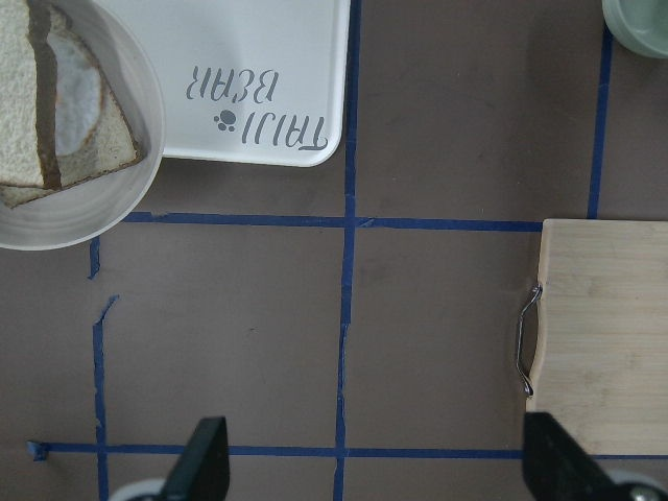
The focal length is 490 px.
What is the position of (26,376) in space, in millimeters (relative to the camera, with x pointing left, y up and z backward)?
(306, -124, -477)

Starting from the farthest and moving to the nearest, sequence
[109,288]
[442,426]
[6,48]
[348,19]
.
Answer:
[442,426] > [109,288] > [348,19] > [6,48]

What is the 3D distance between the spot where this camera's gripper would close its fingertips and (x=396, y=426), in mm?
360

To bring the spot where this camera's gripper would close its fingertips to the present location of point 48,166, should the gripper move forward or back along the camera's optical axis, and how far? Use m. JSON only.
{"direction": "forward", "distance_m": 0.180}

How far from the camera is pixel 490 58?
0.449 metres

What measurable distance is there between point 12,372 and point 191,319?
18.6cm

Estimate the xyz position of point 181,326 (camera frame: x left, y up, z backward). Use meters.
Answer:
(0.151, -0.074, -0.474)

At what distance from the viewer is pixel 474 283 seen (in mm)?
477

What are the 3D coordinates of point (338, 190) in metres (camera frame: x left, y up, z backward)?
(-0.002, 0.057, -0.462)

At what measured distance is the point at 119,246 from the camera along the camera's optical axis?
1.514 ft

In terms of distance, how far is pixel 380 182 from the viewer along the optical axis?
18.19 inches

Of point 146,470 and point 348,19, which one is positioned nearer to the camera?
point 348,19

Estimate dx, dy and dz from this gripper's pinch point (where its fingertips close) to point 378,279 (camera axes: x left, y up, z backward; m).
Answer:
(-0.029, 0.030, -0.314)

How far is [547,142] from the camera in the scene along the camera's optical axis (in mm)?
460

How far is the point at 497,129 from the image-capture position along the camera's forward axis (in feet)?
1.501

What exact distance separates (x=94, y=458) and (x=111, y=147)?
32.3 centimetres

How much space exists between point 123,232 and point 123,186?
0.087m

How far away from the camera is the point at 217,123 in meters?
0.449

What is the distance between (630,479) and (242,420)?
40.8 cm

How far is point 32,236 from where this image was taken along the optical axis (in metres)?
0.383

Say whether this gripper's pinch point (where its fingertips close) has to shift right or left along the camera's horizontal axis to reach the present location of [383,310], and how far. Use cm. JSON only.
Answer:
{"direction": "right", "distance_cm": 3.5}

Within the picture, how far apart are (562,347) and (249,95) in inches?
15.02

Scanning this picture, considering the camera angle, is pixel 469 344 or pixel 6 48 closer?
pixel 6 48

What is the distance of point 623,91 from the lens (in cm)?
45.5

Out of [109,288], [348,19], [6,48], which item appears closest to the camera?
[6,48]

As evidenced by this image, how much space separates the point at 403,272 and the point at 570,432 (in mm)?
233

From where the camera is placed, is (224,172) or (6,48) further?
(224,172)
